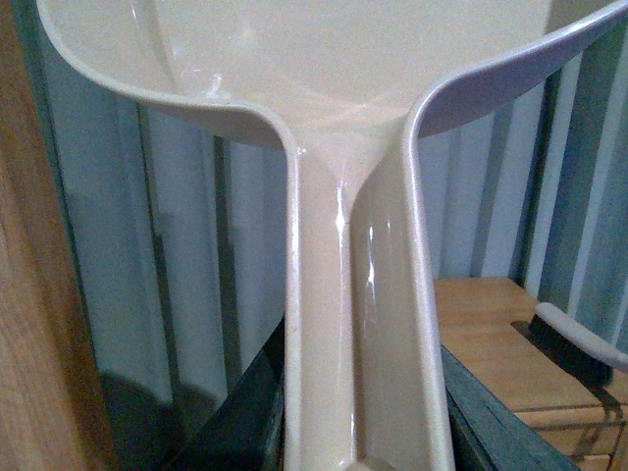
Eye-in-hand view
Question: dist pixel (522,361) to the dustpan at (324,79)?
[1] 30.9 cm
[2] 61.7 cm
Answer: [2]

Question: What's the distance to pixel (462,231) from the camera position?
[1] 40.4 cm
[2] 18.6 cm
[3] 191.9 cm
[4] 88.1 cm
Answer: [4]

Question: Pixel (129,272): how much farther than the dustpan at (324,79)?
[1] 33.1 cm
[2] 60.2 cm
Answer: [2]

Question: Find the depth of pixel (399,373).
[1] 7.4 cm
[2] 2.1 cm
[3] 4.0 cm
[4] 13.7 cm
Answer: [1]

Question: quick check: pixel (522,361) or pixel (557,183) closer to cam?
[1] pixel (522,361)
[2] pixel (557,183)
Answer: [1]

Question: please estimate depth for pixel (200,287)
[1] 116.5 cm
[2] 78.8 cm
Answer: [2]

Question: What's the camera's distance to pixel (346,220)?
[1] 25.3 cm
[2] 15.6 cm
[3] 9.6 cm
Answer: [3]

